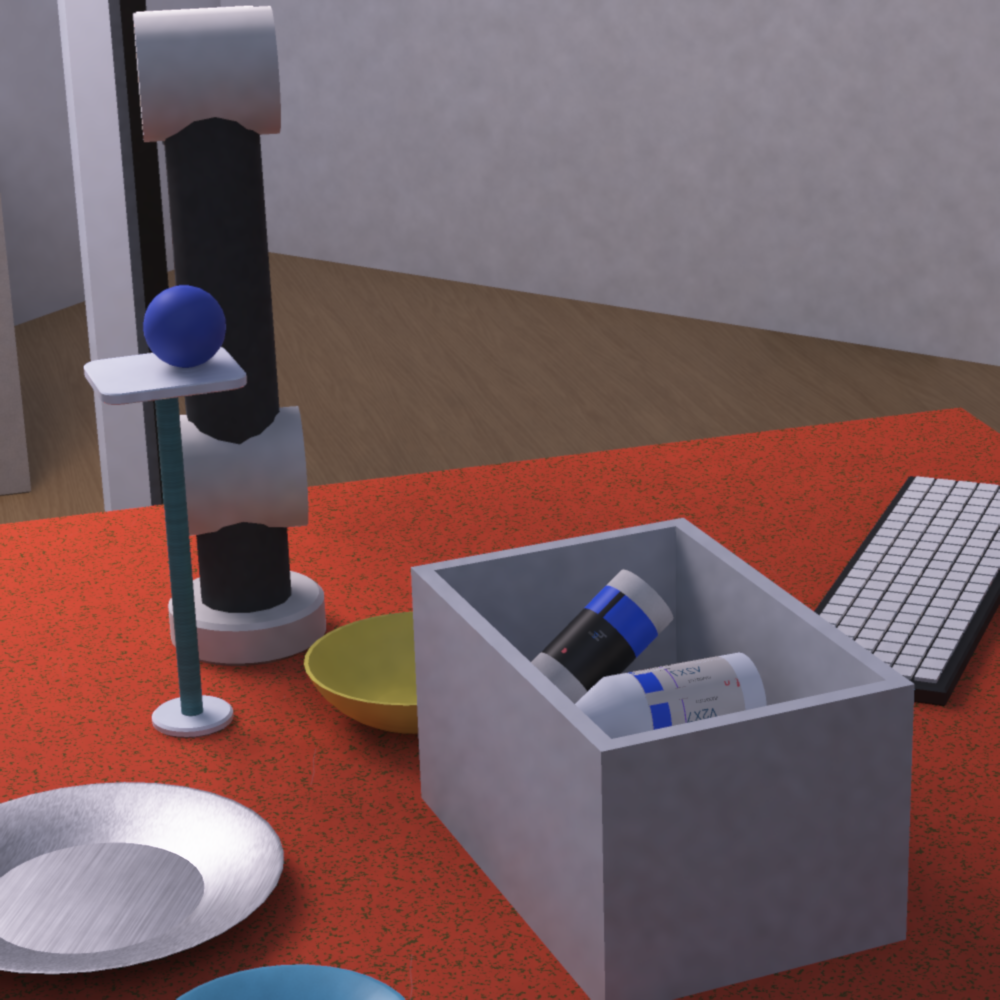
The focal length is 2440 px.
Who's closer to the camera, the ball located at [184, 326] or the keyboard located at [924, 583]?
Going with the ball.
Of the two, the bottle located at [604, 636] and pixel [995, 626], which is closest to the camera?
It's the bottle located at [604, 636].
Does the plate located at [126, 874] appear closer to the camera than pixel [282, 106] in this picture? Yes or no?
yes
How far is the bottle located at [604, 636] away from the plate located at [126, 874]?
The distance is about 0.34 m.
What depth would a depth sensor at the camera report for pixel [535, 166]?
About 5.12 m from the camera.
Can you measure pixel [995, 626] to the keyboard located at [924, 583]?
Best guess: 0.07 m.
